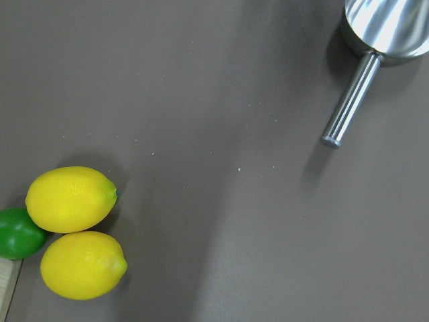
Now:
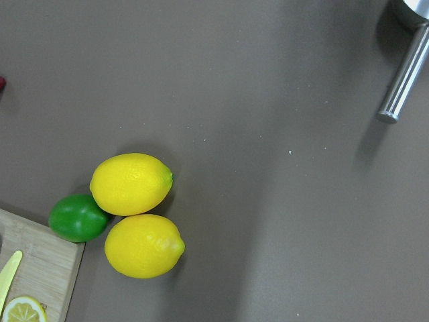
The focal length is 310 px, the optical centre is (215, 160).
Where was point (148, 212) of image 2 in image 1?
[89, 229]
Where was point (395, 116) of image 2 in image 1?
[337, 142]
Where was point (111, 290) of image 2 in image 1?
[50, 309]
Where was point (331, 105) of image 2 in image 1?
[280, 124]
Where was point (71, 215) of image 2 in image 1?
[5, 232]
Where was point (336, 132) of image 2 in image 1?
[284, 151]
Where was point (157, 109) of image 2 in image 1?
[104, 118]
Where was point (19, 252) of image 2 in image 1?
out of view
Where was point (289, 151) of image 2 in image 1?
[239, 169]
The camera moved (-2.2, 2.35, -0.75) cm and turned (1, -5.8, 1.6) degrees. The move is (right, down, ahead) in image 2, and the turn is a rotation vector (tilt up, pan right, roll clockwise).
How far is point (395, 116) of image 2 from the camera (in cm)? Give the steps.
Same point in image 1: (337, 142)
Lens distortion: small
With the camera's turn undone = (337, 142) rotated by (-1, 5.8, -1.6) degrees = (374, 143)
Disparity in y = 143 - 116 = 27 px
Pixels from centre = 143 - 160 = -17 px
Depth = (focal length × move down - pixels from centre × move ahead) / disparity = (310 × 2.35 - (-17) × (-0.75)) / 27 = (728.5 - 12.75) / 27 = 715.75 / 27 = 26.5 cm
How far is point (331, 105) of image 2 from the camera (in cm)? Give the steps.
Same point in image 1: (280, 124)
Lens distortion: small
With the camera's turn undone = (280, 124) rotated by (-1, 5.8, -1.6) degrees = (312, 126)
Disparity in y = 126 - 105 = 21 px
Pixels from centre = 126 - 160 = -34 px
Depth = (focal length × move down - pixels from centre × move ahead) / disparity = (310 × 2.35 - (-34) × (-0.75)) / 21 = (728.5 - 25.5) / 21 = 703 / 21 = 33.5 cm
